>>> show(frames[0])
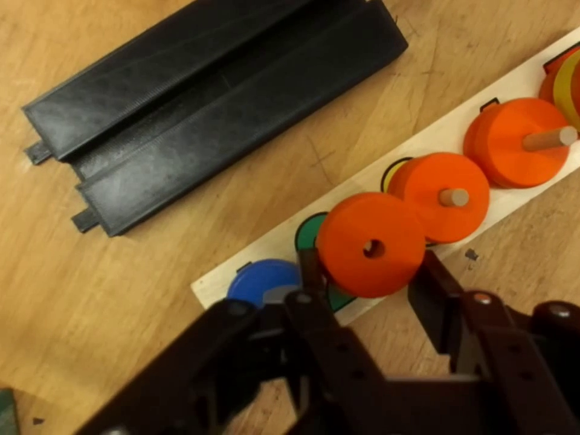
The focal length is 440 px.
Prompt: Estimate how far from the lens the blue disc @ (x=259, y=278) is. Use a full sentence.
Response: The picture puts the blue disc @ (x=259, y=278) at a depth of 6.8 inches.

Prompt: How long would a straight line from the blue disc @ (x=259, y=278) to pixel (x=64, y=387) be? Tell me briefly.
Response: Straight-line distance, the blue disc @ (x=259, y=278) to pixel (x=64, y=387): 4.0 inches.

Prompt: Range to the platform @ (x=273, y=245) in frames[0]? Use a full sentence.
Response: Looking through the camera, the platform @ (x=273, y=245) in frames[0] is about 7.6 inches away.

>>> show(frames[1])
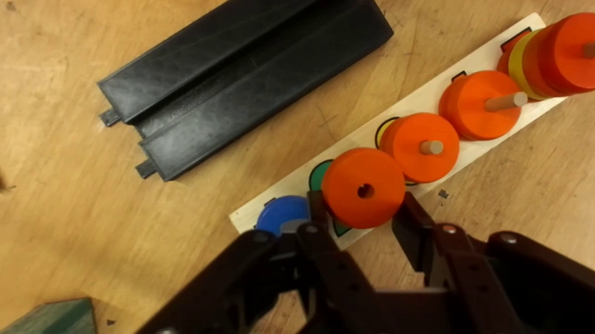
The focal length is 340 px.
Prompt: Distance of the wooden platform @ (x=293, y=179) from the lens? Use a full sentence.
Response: The camera depth at the wooden platform @ (x=293, y=179) is 7.5 inches.

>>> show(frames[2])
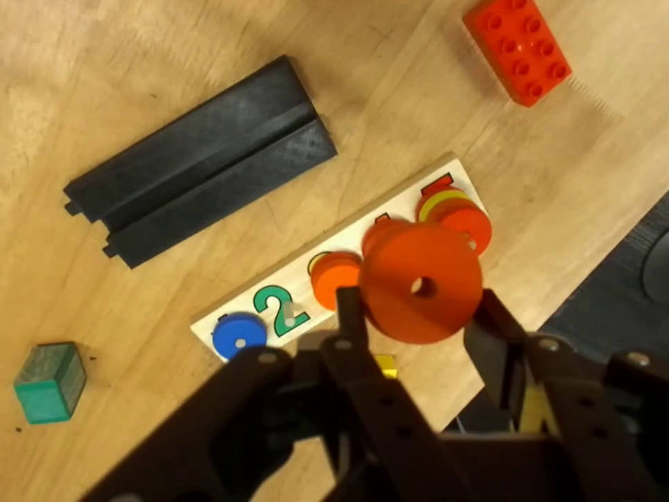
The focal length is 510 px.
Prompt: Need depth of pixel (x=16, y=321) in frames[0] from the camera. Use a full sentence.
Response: Seen from the camera, pixel (x=16, y=321) in frames[0] lies at a depth of 7.5 inches.

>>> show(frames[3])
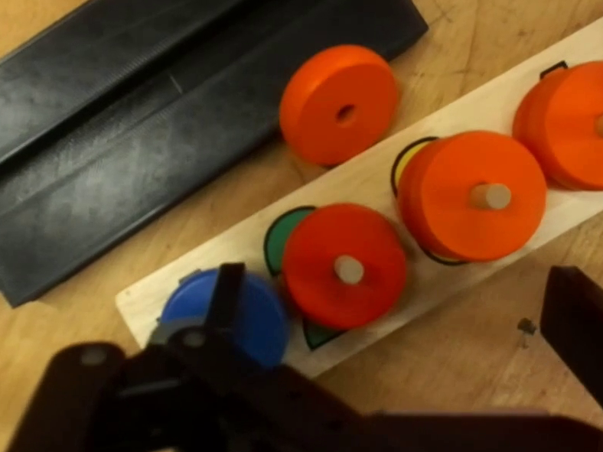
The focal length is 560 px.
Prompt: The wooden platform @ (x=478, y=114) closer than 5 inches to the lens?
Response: nope

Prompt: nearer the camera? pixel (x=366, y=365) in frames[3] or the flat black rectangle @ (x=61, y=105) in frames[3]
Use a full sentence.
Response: From the camera's viewpoint, the closer of pixel (x=366, y=365) in frames[3] and the flat black rectangle @ (x=61, y=105) in frames[3] is the flat black rectangle @ (x=61, y=105) in frames[3].

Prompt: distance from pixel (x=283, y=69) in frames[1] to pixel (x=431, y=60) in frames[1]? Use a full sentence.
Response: Taking depth into account, pixel (x=283, y=69) in frames[1] and pixel (x=431, y=60) in frames[1] are 3.6 inches apart.

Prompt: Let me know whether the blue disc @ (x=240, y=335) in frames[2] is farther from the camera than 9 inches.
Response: yep

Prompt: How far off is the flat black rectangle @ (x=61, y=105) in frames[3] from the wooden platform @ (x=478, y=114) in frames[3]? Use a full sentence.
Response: The vector from the wooden platform @ (x=478, y=114) in frames[3] to the flat black rectangle @ (x=61, y=105) in frames[3] has a length of 4.9 inches.

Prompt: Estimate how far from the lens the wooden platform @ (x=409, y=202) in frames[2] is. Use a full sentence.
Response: The estimated depth of the wooden platform @ (x=409, y=202) in frames[2] from the camera is 13.0 inches.

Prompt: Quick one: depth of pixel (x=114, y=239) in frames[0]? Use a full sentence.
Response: From where the picture was taken, pixel (x=114, y=239) in frames[0] is about 7.6 inches away.

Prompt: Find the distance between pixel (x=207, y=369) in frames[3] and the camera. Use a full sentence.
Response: Pixel (x=207, y=369) in frames[3] is at a depth of 4.2 inches.

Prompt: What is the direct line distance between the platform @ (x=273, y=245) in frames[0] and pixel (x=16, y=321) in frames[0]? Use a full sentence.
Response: The actual distance between the platform @ (x=273, y=245) in frames[0] and pixel (x=16, y=321) in frames[0] is close to 4.6 inches.

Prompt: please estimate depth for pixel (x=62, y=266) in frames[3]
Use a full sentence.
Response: The distance from the camera to pixel (x=62, y=266) in frames[3] is 6.5 inches.

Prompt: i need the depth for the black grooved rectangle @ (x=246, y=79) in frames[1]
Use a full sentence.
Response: From where the picture was taken, the black grooved rectangle @ (x=246, y=79) in frames[1] is about 7.2 inches away.

